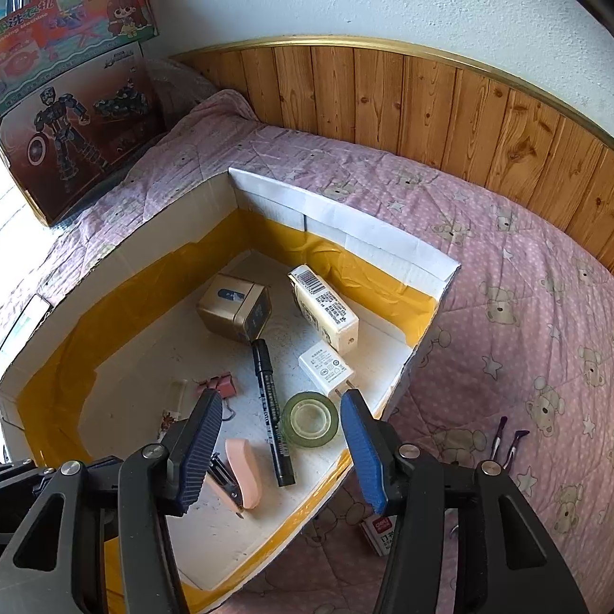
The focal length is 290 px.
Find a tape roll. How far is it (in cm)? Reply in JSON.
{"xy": [310, 416], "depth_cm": 23.4}
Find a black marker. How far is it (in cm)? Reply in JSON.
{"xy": [279, 448], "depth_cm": 21.9}
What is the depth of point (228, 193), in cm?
26.5
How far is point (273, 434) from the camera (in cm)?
22.6
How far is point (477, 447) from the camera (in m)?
0.197
